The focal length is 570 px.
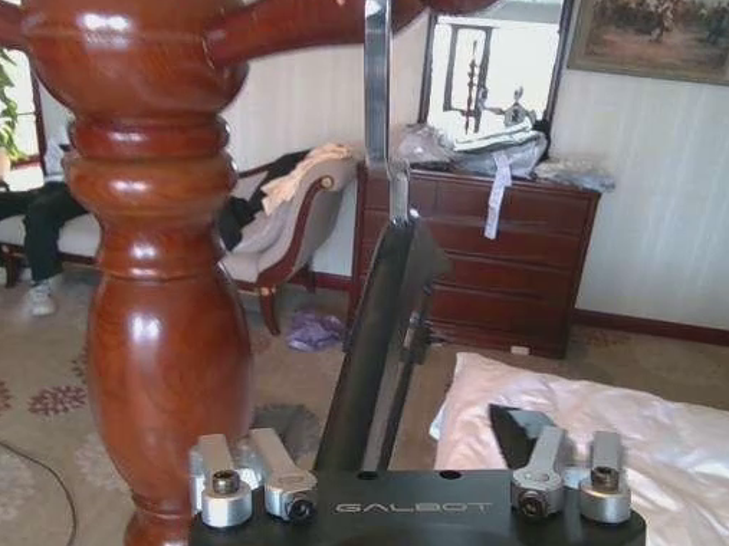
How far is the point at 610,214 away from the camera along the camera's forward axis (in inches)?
124.94

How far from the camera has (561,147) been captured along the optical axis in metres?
3.107

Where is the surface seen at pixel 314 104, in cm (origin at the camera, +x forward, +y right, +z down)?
(329.1, -28.9, -97.1)

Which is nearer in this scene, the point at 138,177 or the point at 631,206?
the point at 138,177

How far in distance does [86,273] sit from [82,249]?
46.7 centimetres

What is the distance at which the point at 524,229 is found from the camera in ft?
9.188

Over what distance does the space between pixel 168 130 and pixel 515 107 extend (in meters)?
3.066

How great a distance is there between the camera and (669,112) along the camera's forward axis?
9.680 feet

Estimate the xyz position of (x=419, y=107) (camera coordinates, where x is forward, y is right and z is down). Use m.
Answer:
(3.135, 0.300, -0.910)

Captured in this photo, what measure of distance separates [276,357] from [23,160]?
3.769 m

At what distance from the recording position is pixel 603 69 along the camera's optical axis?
2.934 m

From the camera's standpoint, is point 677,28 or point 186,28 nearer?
point 186,28

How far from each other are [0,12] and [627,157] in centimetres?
328.4

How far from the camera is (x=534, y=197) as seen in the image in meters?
2.742

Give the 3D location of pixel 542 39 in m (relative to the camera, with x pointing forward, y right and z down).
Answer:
(2.918, 0.912, -1.194)

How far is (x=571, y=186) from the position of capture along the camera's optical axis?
8.874 ft

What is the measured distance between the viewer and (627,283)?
327.7 centimetres

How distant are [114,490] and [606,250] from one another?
2755mm

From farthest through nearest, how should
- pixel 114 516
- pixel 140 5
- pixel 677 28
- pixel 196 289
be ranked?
pixel 677 28
pixel 114 516
pixel 196 289
pixel 140 5

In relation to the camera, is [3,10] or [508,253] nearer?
[3,10]

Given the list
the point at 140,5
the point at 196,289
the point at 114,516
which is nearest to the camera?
the point at 140,5

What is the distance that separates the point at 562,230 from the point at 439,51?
1154mm

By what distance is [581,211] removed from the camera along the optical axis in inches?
107.09
